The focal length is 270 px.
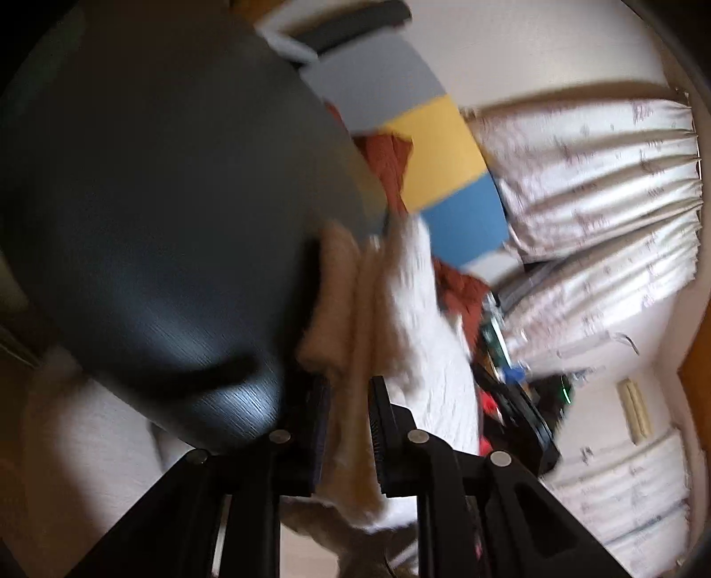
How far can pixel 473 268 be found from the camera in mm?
1566

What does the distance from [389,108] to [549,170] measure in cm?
79.6

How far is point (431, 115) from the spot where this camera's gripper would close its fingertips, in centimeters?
110.7

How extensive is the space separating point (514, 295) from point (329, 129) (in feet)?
5.161

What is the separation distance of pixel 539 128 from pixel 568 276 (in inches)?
35.20

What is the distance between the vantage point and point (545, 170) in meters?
0.907

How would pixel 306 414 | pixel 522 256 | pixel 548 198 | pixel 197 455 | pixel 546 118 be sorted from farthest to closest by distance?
pixel 522 256
pixel 548 198
pixel 546 118
pixel 306 414
pixel 197 455

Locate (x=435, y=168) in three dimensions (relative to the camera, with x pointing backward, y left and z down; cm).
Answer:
(-96.4, -34.8, -56.8)

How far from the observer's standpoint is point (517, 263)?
58.28 inches

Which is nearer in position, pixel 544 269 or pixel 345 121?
pixel 345 121

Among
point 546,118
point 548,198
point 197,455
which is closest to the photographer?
point 197,455

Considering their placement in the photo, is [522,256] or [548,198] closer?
[548,198]

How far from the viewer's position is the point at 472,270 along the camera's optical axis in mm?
1570

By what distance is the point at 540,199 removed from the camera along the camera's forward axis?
1.024m

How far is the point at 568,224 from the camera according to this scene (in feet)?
3.341

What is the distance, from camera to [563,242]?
1.108 metres

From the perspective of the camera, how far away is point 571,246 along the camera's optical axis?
1.124 metres

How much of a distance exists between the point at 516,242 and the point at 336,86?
118.3cm

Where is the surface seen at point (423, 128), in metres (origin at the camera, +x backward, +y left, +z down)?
(-0.869, -0.288, -0.702)

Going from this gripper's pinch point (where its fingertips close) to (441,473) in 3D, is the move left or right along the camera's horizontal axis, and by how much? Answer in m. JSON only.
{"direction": "right", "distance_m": 0.023}

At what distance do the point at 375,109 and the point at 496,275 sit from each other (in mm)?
1249

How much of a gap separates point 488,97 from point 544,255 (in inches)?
36.34

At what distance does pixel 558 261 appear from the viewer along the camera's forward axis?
4.326 ft

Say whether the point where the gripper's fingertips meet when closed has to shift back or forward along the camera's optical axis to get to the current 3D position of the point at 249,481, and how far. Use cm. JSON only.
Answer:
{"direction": "back", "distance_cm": 7.5}

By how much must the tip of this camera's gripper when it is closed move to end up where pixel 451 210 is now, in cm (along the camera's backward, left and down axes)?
(-94.4, -44.3, -46.0)

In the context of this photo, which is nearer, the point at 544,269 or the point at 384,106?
the point at 384,106

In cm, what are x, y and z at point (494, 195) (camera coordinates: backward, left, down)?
(-104.8, -66.5, -51.6)
